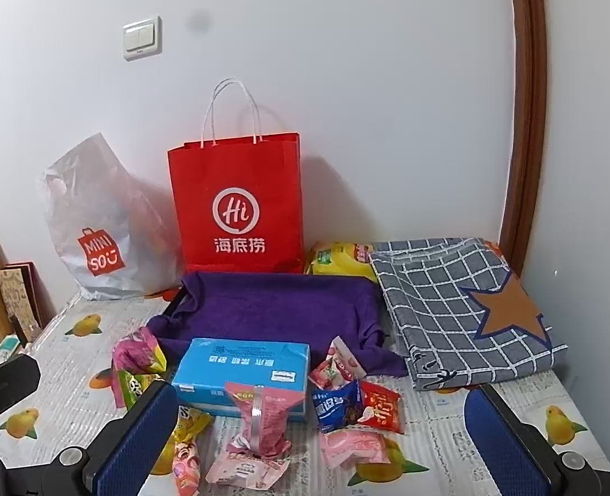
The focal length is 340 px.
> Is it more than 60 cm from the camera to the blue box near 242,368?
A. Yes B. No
B.
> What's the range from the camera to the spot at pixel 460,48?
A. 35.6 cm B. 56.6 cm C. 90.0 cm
B.
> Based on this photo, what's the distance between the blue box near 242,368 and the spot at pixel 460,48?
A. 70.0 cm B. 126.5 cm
A.
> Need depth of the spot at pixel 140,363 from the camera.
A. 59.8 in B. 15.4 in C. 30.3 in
B.
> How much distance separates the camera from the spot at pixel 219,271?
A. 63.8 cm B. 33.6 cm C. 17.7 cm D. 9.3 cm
A.
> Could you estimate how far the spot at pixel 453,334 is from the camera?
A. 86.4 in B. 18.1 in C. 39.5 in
B.
